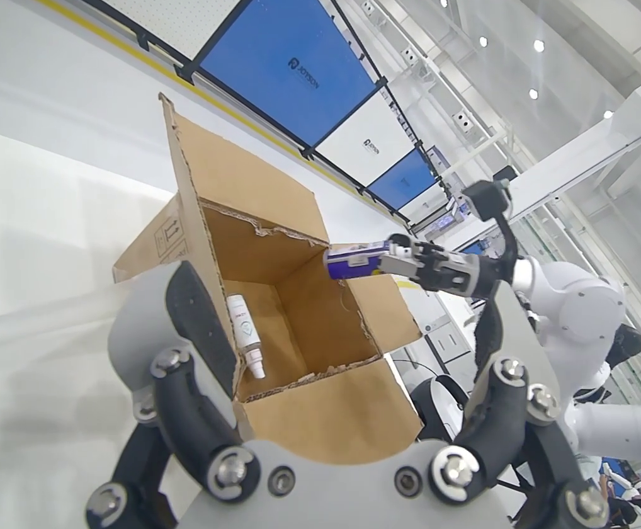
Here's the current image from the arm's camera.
* **Euclidean distance the box @ (x=287, y=314) to the bottle @ (x=247, y=334) (centimetres):** 15.2
* **the spot at pixel (x=254, y=11) distance to camera (centimetres):** 199.3
* **estimated depth of the bottle @ (x=247, y=334) (centimetres):** 46.7
* **the box @ (x=287, y=314) depth (from camera) (centimetres):** 61.2
* **d(the spot at pixel (x=254, y=11), the spot at pixel (x=51, y=232)) (centimetres):** 231.4
* **straight-line distance the spot at pixel (x=524, y=85) to the spot at pixel (x=194, y=296) (centimetres):** 726.7
